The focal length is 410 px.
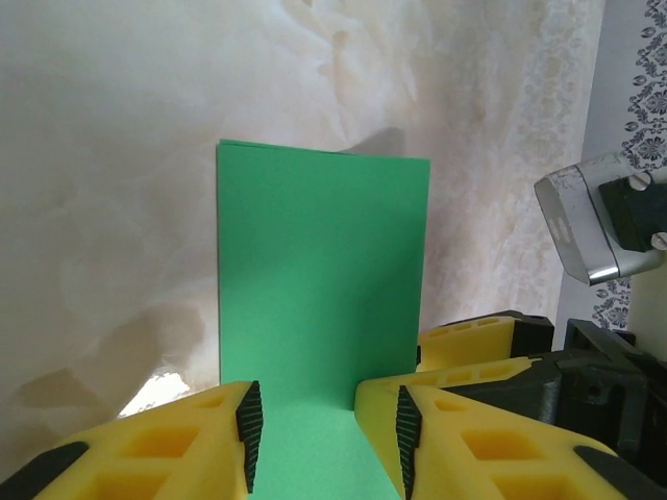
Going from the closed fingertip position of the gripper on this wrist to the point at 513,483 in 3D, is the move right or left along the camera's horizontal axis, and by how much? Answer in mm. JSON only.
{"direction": "right", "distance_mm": 26}

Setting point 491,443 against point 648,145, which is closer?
point 491,443

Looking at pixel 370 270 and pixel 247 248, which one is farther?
pixel 370 270

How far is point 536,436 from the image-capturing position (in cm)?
6.7

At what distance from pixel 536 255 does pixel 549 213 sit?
27.4 centimetres

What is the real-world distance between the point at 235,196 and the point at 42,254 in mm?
46

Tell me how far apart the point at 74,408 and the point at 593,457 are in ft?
0.312

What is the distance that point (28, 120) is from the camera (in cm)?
7.0

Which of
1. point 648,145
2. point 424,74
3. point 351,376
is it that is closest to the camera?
point 351,376

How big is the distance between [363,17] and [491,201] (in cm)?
17.1

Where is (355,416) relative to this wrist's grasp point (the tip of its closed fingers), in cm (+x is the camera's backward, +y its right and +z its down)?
(-6.0, 1.0, 2.7)

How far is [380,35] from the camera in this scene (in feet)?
0.480

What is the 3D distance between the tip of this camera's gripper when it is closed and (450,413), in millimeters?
29

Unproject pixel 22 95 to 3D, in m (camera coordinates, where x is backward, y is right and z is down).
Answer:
(-0.069, -0.052, -0.027)

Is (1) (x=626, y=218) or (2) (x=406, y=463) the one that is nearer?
(2) (x=406, y=463)

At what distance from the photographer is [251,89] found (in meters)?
0.106

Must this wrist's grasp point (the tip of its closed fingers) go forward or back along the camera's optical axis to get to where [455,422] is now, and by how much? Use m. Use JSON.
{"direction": "back", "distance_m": 0.022}

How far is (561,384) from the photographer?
0.375ft

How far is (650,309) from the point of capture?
140mm

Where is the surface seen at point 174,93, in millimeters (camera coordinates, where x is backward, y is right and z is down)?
(-90, -34, -35)

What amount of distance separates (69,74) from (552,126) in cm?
40.5

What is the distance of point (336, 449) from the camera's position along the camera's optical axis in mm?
153

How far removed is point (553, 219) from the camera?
15.4 cm

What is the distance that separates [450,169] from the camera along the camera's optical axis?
212 millimetres

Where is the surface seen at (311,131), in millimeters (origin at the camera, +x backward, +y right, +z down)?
(-126, -5, -37)

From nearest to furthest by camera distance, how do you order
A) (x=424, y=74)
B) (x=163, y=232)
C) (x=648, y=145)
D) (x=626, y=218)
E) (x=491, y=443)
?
1. (x=491, y=443)
2. (x=163, y=232)
3. (x=626, y=218)
4. (x=424, y=74)
5. (x=648, y=145)

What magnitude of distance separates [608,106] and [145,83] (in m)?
0.648
